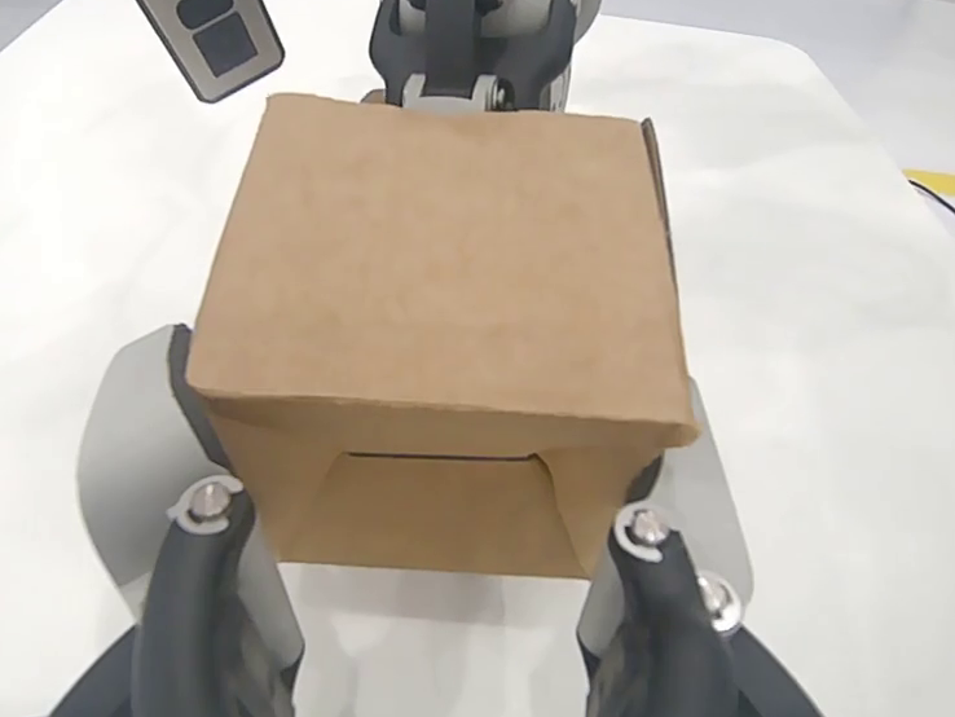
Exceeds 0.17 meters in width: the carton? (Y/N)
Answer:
N
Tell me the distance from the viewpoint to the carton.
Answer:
0.103 meters
